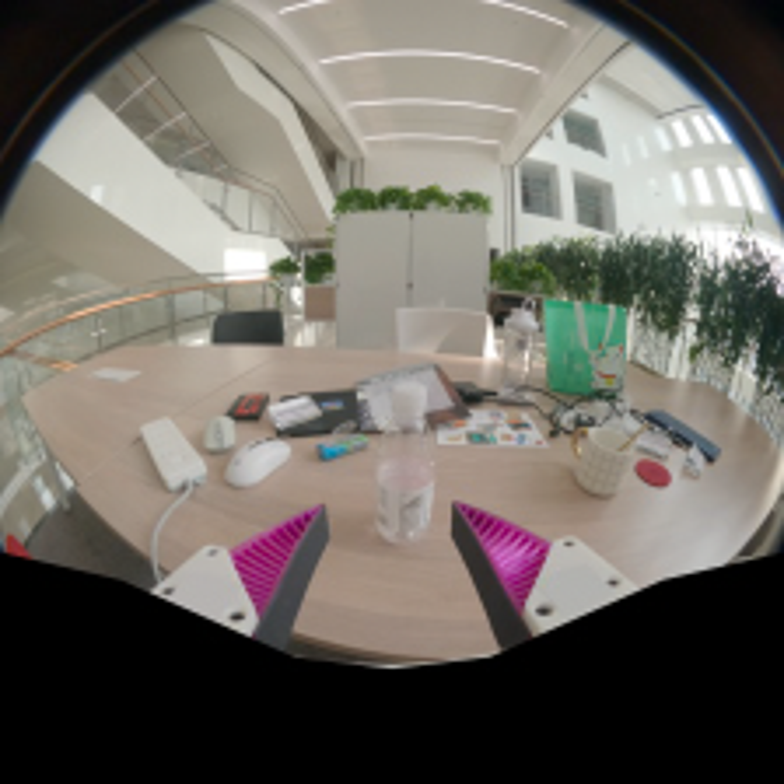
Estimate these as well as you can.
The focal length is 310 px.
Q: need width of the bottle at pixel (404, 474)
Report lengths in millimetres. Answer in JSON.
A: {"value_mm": 50}
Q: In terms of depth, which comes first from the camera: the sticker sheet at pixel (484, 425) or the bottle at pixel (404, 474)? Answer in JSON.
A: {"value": "bottle"}
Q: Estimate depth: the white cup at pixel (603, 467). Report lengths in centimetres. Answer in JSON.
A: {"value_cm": 33.7}
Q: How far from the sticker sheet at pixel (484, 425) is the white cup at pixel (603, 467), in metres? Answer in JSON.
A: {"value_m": 0.267}
